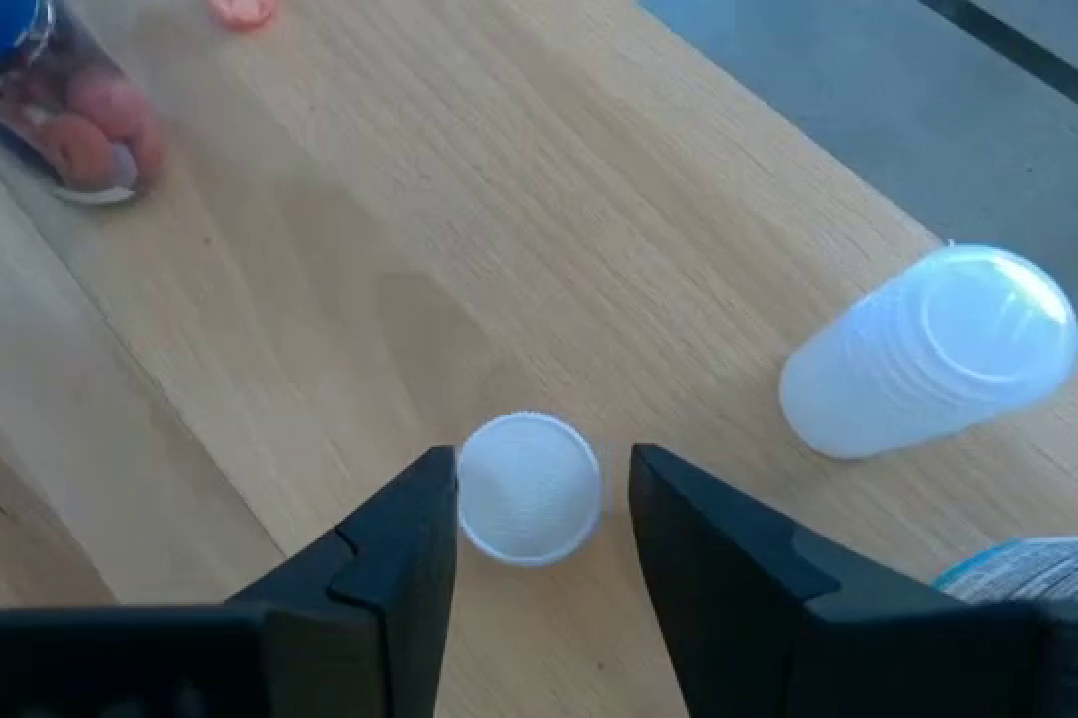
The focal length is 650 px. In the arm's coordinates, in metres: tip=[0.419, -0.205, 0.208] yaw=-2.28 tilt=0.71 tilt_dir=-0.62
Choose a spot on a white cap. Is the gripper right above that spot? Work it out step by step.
White cap: at (530, 485)
Spot straight below the gripper: (553, 474)
Gap right in the picture ≈ -0.004 m
Gap up in the picture ≈ -0.002 m
Picture right, in the arm's axes = (cos(yaw), sin(yaw)) = (cos(-2.28), sin(-2.28)) = (-0.651, -0.759)
Picture up, in the arm's axes = (-sin(yaw), cos(yaw)) = (0.759, -0.651)
Move = gap right × picture right + gap up × picture up = -0.004 × (-0.651, -0.759) + (-0.002) × (0.759, -0.651) = (0.001, 0.004) m
New position = tip + move = (0.419, -0.205) + (0.001, 0.004) = (0.420, -0.201) m
Distance to move = √(0.001² + 0.004²) = 0.004 m
Lined up (within 0.02 m)? 0.004 < 0.02, so yes
